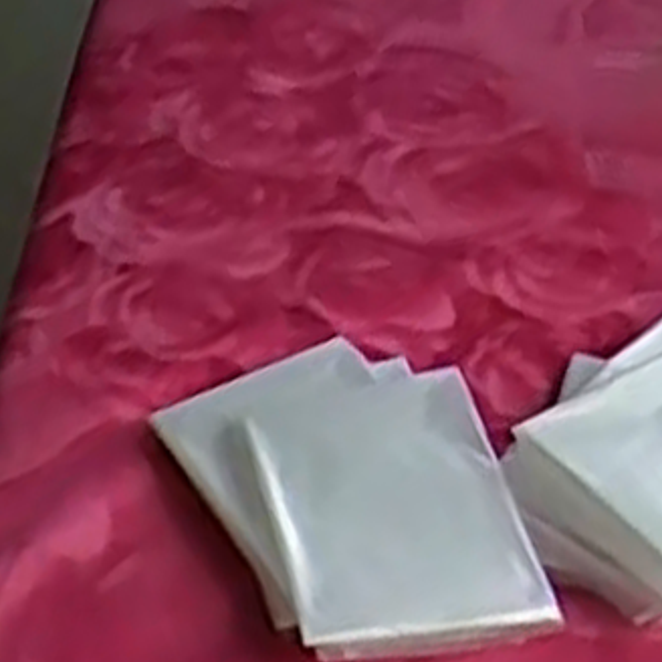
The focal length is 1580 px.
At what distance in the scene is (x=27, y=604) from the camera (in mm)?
408

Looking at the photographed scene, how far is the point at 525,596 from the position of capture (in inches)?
15.54

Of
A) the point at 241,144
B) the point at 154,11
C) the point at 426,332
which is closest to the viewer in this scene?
the point at 426,332

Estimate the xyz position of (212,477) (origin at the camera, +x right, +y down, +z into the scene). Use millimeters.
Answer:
(-31, 39, 422)

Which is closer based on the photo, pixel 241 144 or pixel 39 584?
pixel 39 584

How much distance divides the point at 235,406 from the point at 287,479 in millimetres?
39

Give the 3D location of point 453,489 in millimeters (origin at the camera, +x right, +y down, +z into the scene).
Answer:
(30, 40, 409)

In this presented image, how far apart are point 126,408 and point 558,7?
10.52 inches

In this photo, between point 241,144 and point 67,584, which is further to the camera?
point 241,144

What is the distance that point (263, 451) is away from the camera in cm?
42.3

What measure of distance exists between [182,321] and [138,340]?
15 millimetres

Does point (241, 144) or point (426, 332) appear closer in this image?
point (426, 332)

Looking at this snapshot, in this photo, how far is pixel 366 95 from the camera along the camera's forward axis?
58.7 cm

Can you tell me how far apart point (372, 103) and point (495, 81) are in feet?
0.153

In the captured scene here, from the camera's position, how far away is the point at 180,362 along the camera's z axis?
47.6cm

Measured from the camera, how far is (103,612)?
0.405 m

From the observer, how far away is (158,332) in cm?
49.2

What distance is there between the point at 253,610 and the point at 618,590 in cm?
9.1

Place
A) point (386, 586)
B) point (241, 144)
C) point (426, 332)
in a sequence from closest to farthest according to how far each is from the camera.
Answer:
point (386, 586), point (426, 332), point (241, 144)

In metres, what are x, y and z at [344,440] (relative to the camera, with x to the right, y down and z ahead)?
(0.003, 0.029, 0.425)

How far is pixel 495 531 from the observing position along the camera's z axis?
40.3 cm

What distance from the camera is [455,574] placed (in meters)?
0.393

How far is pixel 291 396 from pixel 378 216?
10.2 cm
